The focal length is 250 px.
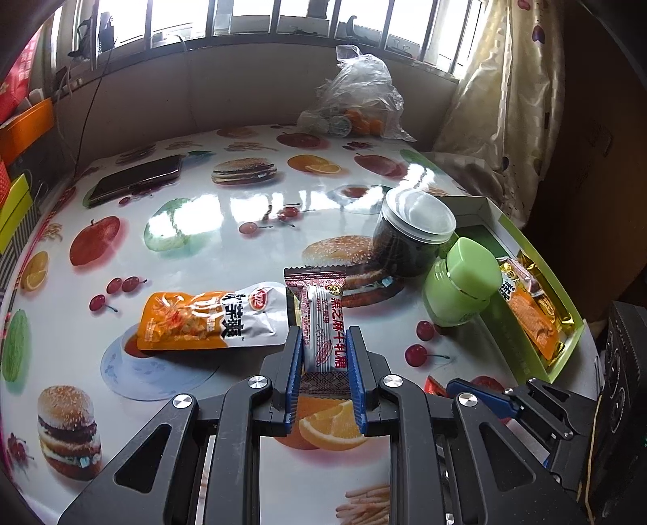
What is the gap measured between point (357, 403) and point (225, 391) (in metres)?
0.106

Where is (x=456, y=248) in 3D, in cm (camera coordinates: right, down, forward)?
(10.3, -1.8, 17.0)

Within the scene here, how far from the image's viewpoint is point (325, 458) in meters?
0.124

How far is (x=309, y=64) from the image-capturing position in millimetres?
420

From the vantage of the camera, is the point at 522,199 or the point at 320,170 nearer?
the point at 320,170

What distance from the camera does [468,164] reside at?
1.854ft

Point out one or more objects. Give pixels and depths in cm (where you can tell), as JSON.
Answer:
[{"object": "white-and-red sesame candy bar", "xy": [326, 323], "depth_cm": 11.8}, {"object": "green jar", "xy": [461, 291], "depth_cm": 16.5}, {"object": "orange-and-white snack pouch", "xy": [210, 315], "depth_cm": 15.9}, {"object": "clear lid", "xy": [419, 210]}]

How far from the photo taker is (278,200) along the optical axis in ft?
0.923

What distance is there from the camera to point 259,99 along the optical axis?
445 mm

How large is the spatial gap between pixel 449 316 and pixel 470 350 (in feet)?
0.147

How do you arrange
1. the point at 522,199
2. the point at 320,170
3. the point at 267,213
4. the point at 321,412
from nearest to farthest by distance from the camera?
the point at 321,412
the point at 267,213
the point at 320,170
the point at 522,199

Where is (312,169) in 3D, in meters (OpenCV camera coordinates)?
(-0.014, -0.150, 0.344)

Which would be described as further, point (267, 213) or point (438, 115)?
point (438, 115)

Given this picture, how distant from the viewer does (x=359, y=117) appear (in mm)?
435

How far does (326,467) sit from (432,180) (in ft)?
1.413

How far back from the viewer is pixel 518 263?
24.1 centimetres

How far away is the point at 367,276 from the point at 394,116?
37.6 centimetres

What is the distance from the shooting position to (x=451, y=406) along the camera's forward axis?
67mm
